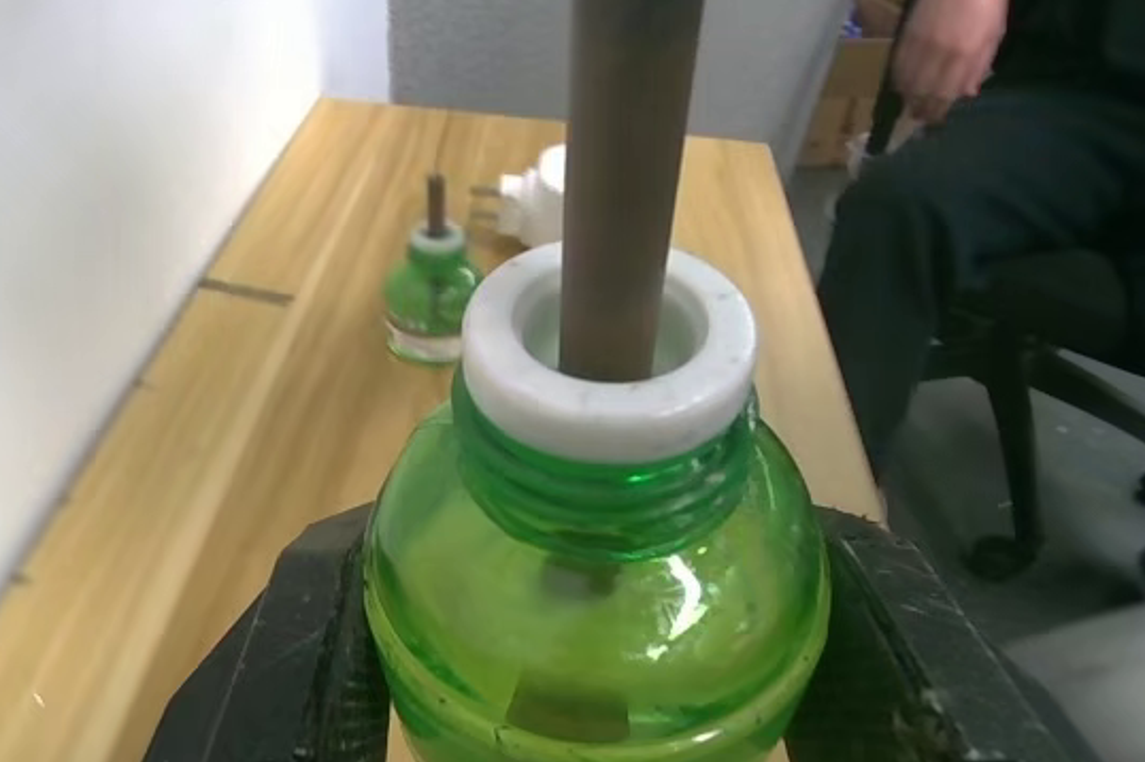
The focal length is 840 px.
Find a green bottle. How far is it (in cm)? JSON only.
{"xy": [596, 554], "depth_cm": 6.3}
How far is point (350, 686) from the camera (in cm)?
6.7
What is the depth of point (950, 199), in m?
0.852
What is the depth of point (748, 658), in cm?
6.7
